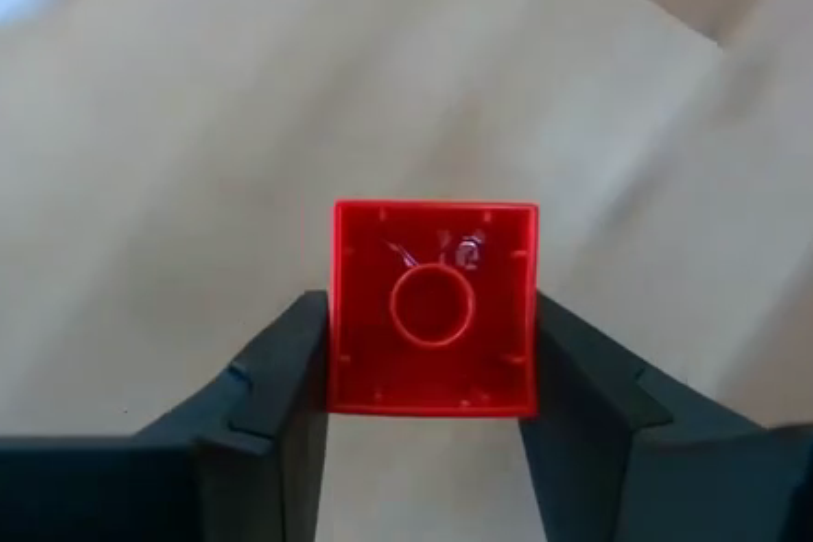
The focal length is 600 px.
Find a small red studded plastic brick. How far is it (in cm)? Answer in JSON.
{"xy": [432, 310], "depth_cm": 9.0}
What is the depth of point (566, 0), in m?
0.14
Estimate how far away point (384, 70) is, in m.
0.15
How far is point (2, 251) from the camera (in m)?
0.15
